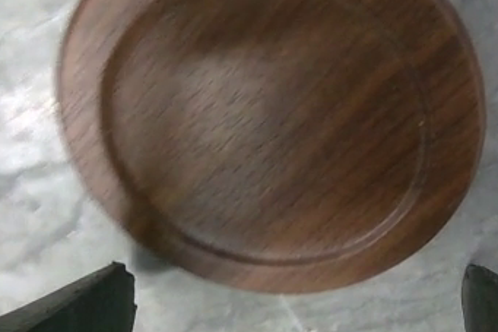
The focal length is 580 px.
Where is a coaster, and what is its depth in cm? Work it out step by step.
Position in the image: (272, 104)
Edges: (69, 31), (475, 166)
Apparent span = √((475 − 69)² + (166 − 31)²) = 428 px
Actual span ≈ 8.6 cm
Depth = focal length × actual span ÷ apparent span = 580 × 8.6 ÷ 428 = 11.7 cm
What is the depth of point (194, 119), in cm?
12.2
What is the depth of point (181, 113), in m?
0.121
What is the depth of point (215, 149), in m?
0.126
